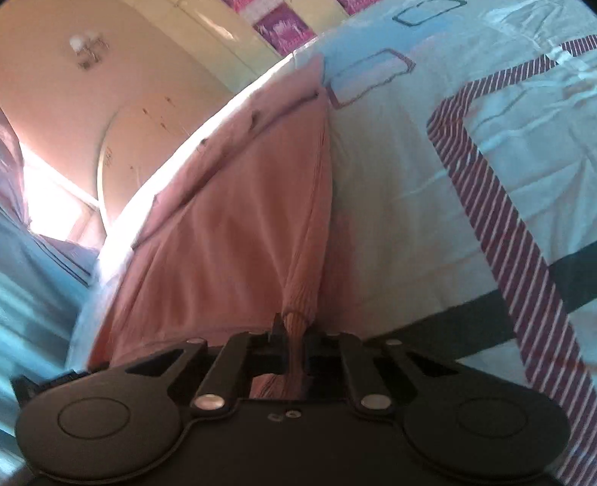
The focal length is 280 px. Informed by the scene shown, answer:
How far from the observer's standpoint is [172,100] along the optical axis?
5.649 feet

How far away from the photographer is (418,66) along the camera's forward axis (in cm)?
24.3

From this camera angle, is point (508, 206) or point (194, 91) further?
point (194, 91)

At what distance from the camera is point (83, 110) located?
3.847ft

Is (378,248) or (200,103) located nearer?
(378,248)

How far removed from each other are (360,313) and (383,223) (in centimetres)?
6.0

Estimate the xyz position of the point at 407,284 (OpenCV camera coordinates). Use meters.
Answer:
(0.058, 0.021, 0.143)

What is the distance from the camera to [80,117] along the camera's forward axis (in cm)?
115.2

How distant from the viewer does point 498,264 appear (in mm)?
114

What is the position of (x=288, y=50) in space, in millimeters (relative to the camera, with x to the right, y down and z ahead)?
(-92, -1768, 2189)

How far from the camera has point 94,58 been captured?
1218 mm

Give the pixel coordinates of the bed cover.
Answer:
(472, 156)

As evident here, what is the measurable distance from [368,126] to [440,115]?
0.072m

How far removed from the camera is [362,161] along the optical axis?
22.1cm

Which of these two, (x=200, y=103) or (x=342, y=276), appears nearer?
(x=342, y=276)

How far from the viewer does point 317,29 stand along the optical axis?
2.033 m

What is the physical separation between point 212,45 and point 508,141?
2.813 metres

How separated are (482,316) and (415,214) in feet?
0.245

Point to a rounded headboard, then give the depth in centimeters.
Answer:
(149, 137), 145.6 centimeters
